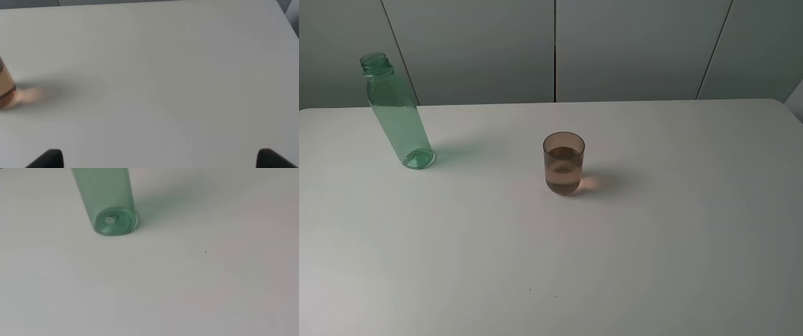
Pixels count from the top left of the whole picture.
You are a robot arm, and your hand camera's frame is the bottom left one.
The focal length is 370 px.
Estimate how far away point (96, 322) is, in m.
0.423
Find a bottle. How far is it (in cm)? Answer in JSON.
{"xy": [100, 176], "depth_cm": 43.9}
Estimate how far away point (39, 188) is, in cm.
59.8
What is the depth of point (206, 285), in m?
0.453
